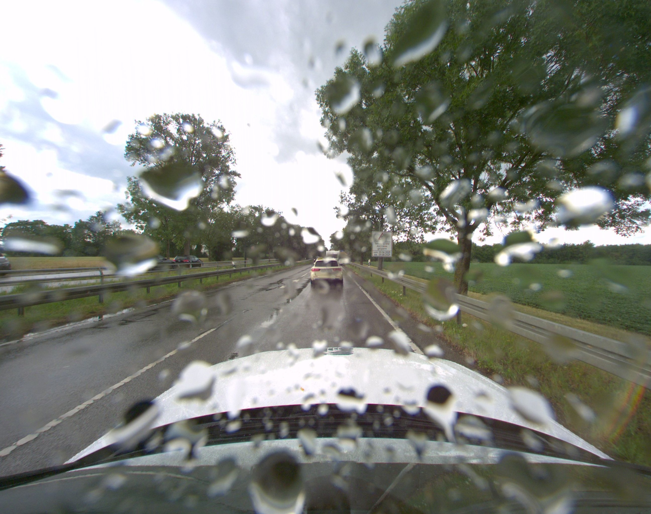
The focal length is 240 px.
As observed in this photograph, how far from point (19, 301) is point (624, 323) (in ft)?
65.2

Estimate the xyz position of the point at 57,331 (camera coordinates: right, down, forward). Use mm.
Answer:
(-6030, 1667, 5385)

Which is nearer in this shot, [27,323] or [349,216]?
[27,323]

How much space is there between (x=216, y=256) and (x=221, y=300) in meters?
51.2

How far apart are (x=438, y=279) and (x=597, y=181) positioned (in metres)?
23.0

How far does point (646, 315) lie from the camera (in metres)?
10.6

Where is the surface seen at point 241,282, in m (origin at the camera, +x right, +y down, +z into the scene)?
(-5.68, 1.69, 15.55)

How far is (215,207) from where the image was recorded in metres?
42.3

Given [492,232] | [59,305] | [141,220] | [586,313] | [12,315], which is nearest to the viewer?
[12,315]

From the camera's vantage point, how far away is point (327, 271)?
1294cm

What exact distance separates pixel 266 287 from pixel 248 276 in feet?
25.0

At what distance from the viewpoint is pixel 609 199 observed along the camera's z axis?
18.8ft

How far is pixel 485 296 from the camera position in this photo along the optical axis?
16.4 m

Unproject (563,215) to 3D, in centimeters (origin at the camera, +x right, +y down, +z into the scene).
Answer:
(1113, -188, 1162)

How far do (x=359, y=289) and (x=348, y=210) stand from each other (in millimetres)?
19291

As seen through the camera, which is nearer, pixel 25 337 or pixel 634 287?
pixel 25 337

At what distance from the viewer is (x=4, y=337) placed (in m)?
4.85

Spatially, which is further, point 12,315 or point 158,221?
point 158,221

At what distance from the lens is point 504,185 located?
8.27 meters

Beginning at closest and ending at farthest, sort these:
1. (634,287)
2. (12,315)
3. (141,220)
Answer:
(12,315)
(634,287)
(141,220)

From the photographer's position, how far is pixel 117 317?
6650 mm

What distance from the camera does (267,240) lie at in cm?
5405

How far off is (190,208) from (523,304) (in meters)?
37.9
